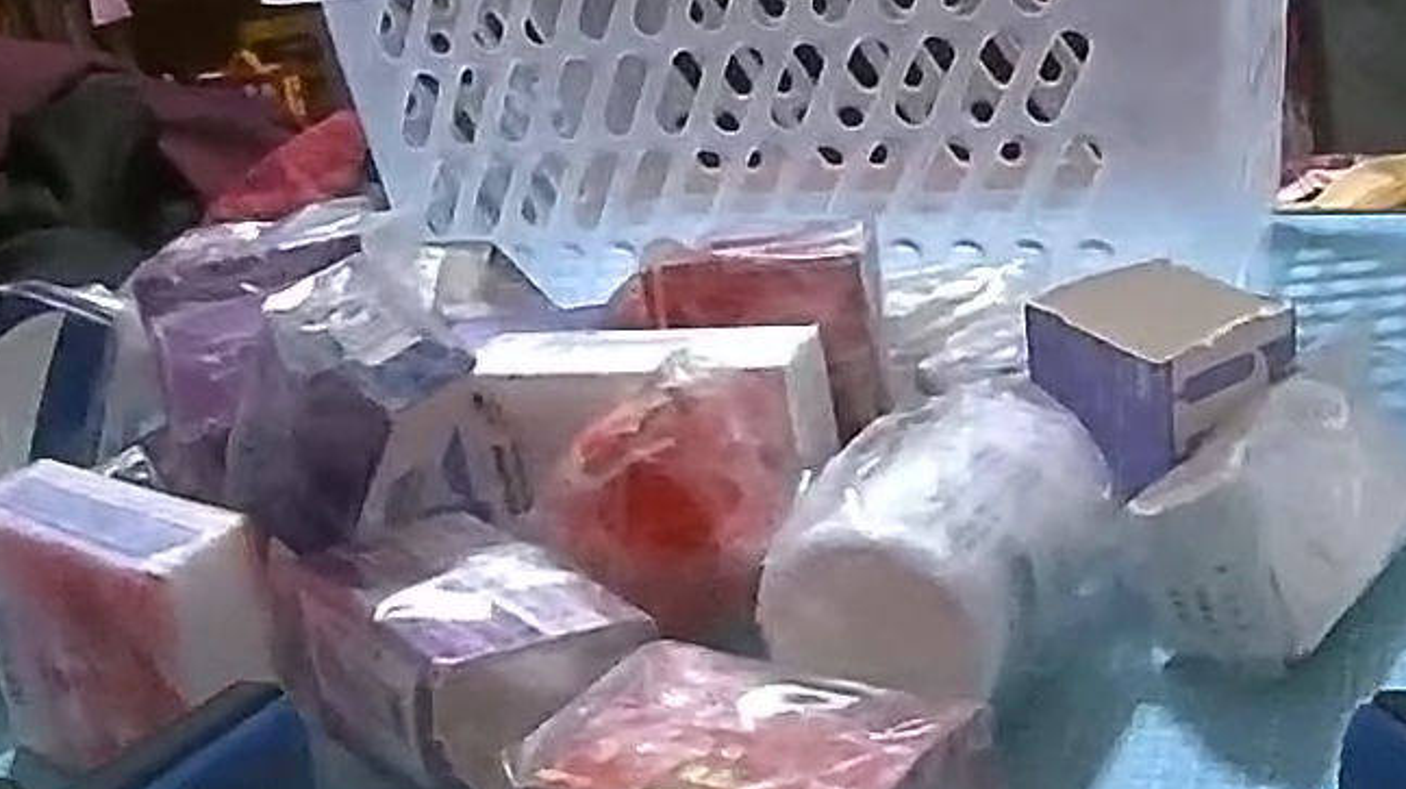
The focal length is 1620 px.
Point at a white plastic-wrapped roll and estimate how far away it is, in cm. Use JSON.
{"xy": [955, 548], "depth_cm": 24.5}
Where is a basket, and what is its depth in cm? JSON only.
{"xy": [1015, 38], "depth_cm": 36.8}
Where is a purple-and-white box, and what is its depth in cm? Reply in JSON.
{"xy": [1159, 351], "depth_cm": 29.0}
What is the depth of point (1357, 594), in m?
0.267
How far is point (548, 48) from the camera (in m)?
0.412
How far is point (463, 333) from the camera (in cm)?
35.0
